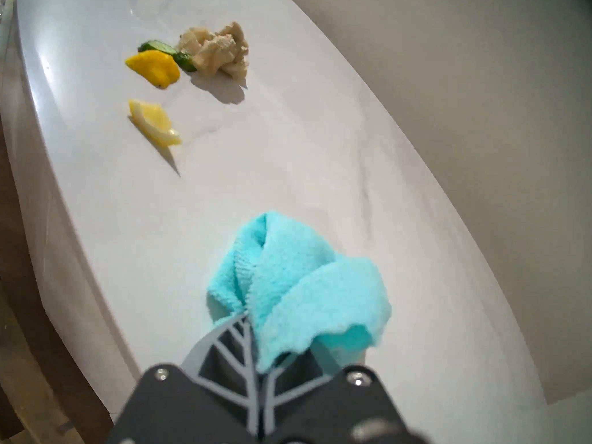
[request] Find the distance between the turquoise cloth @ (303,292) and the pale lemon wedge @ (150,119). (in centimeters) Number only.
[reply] 12.5
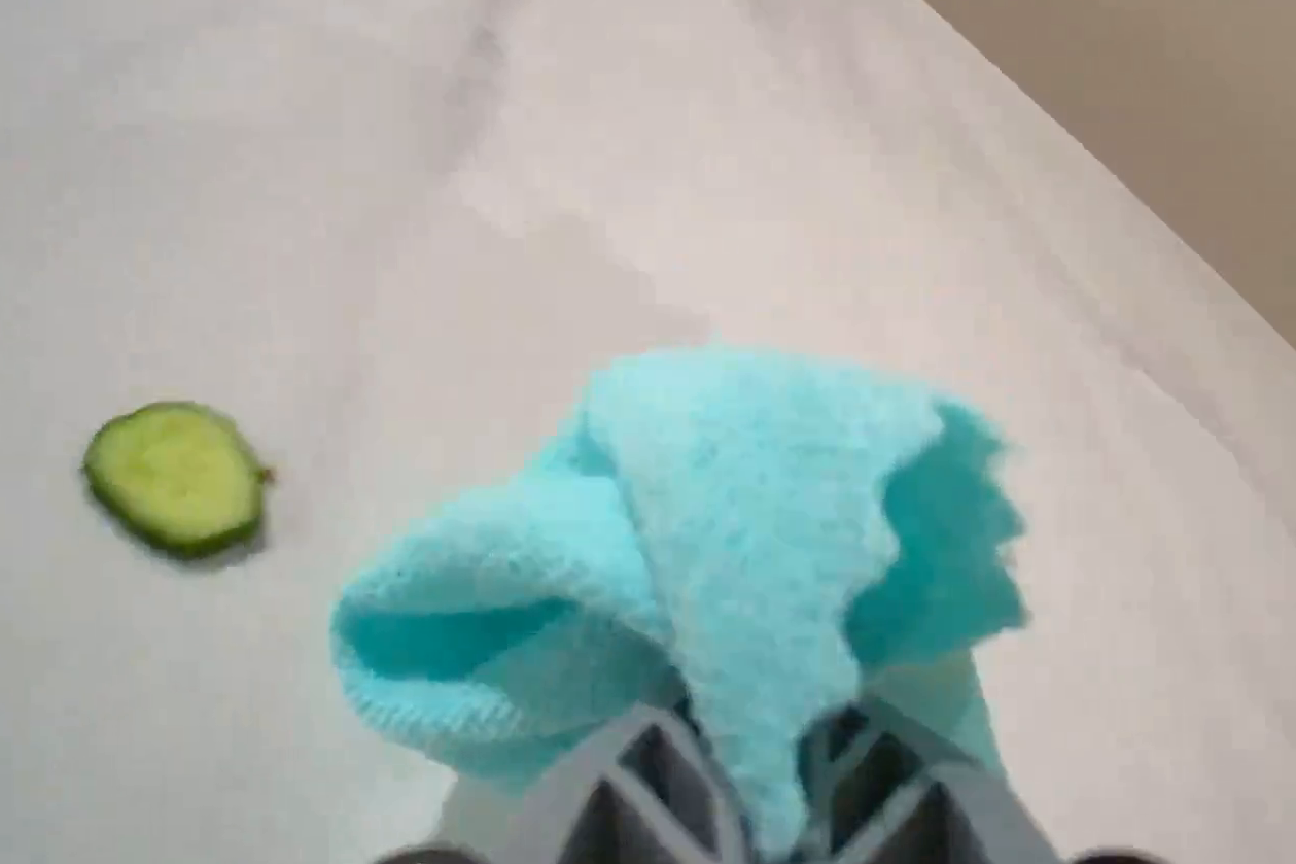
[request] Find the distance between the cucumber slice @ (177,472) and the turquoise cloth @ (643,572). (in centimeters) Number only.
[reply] 10.6
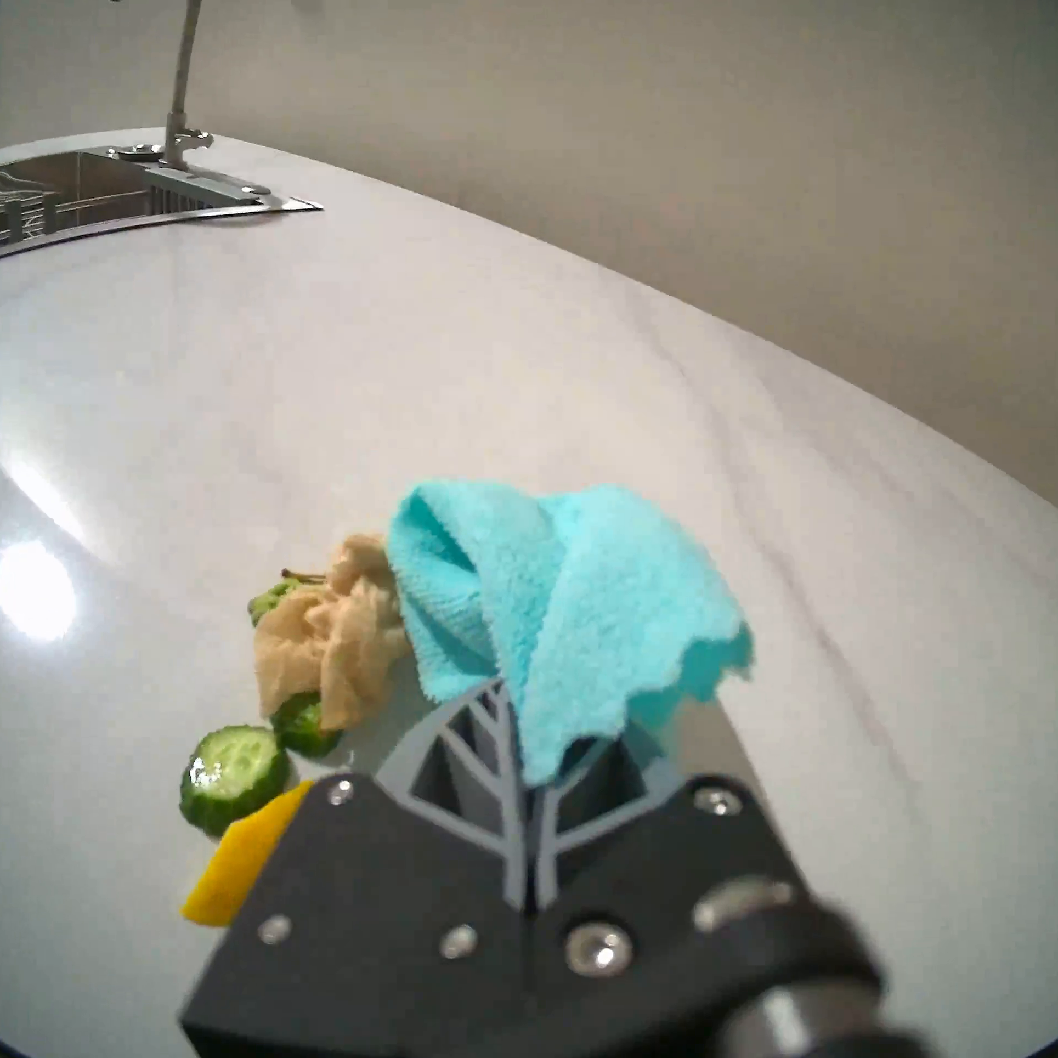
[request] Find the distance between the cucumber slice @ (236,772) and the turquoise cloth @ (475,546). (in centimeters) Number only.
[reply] 8.5
